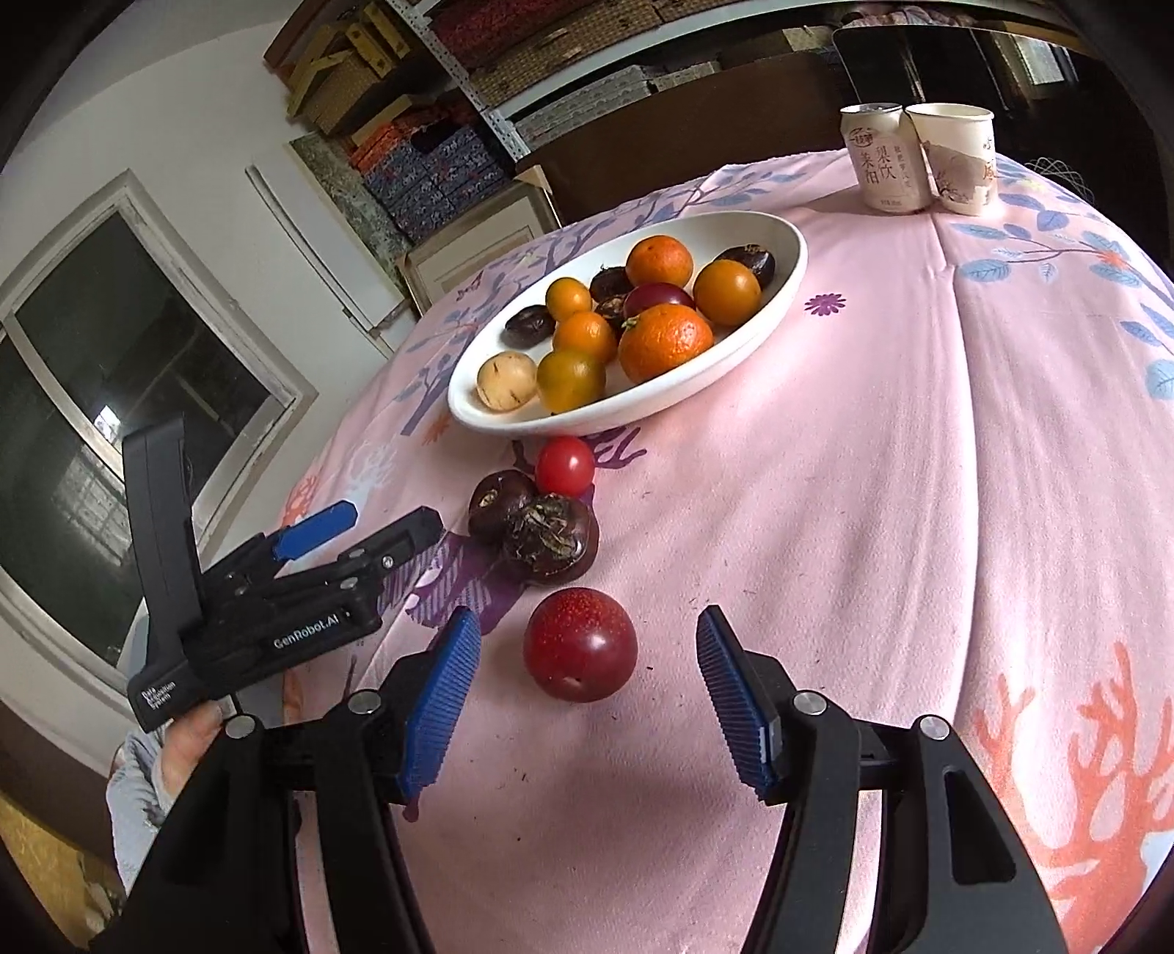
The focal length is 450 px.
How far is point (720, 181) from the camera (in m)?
0.43
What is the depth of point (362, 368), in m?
1.35
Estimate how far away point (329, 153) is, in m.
1.07
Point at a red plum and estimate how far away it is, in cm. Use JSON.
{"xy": [578, 645], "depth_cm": 13.1}
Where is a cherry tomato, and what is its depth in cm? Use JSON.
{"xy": [564, 464], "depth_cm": 20.7}
